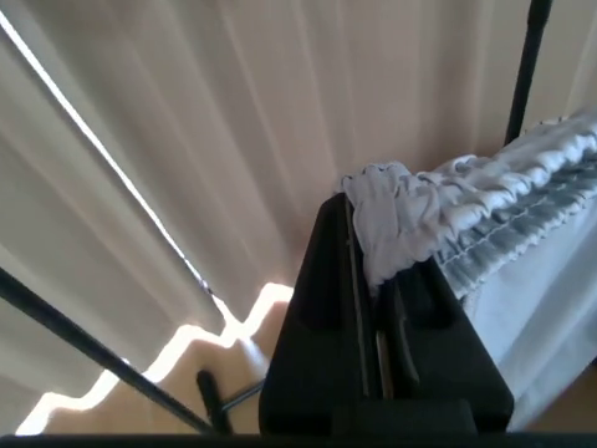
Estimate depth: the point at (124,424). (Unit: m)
About 0.976 m.

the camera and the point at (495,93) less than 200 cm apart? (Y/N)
Y.

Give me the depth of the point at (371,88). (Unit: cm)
About 73.6 cm.

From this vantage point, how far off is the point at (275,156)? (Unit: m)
About 0.753 m.

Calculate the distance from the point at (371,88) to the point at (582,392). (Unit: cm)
About 79.1 cm.

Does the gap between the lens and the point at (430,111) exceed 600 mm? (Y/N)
Y.

